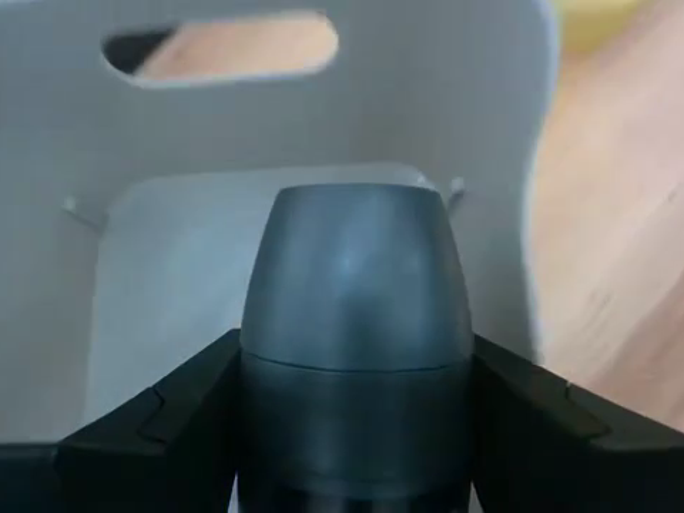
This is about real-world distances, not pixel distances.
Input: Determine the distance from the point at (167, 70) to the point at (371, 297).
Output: 15.7 centimetres
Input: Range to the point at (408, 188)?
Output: 8.0 centimetres
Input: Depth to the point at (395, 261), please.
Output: 7.5 centimetres
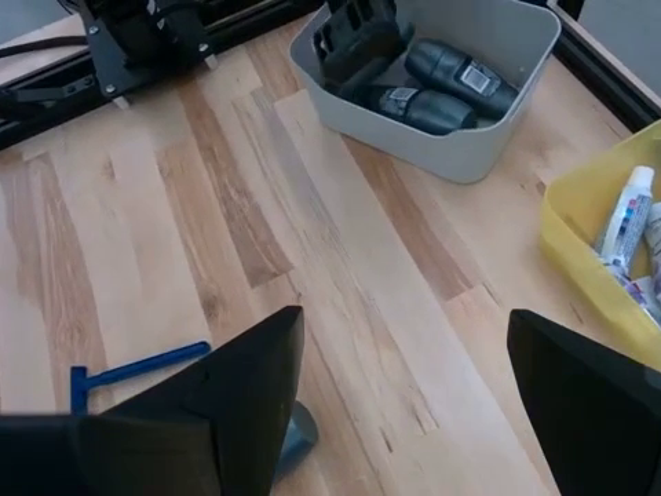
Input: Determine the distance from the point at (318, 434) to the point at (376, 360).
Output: 6.9 centimetres
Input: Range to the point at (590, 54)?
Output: 40.4 centimetres
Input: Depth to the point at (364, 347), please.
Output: 34.4 centimetres
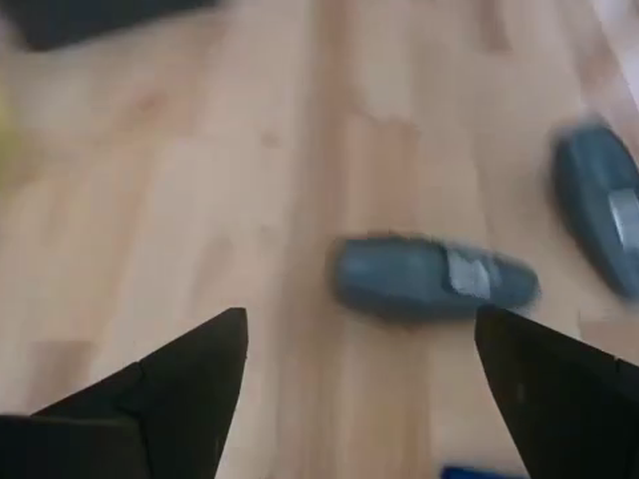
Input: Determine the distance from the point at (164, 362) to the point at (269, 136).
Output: 25.1 centimetres
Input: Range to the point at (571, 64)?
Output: 35.2 centimetres
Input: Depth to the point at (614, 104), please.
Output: 33.0 centimetres
